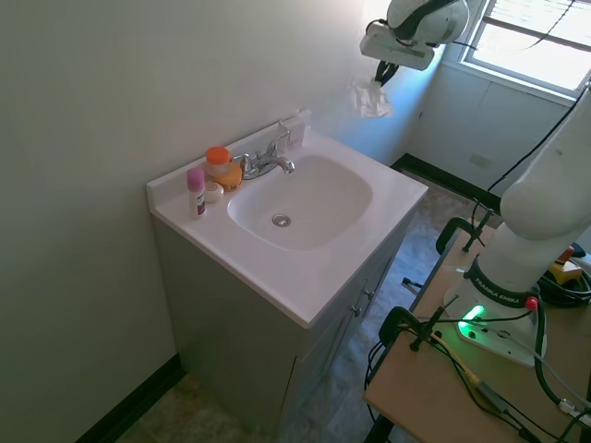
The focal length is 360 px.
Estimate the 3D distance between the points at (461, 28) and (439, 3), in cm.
13.9
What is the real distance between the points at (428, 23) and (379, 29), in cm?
18.0
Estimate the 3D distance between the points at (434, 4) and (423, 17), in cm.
4.1
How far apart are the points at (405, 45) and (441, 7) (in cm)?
23.7
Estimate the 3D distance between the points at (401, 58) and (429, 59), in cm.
7.5
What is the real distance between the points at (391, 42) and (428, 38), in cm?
16.0
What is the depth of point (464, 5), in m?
0.768
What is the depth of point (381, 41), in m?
0.926
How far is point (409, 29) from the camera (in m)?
0.749
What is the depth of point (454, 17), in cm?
76.4
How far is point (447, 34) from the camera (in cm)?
78.7
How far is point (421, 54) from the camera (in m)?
0.960
